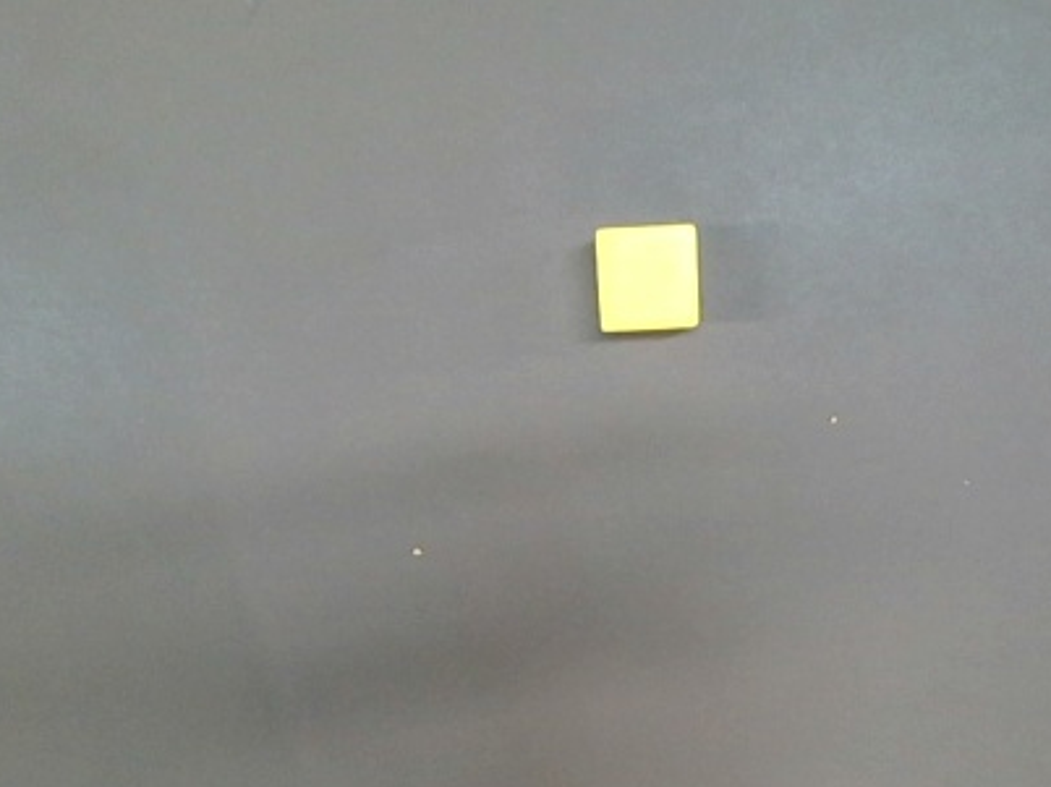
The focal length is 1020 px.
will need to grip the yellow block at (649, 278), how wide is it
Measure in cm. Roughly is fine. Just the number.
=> 5
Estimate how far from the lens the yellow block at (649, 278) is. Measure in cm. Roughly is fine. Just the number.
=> 49
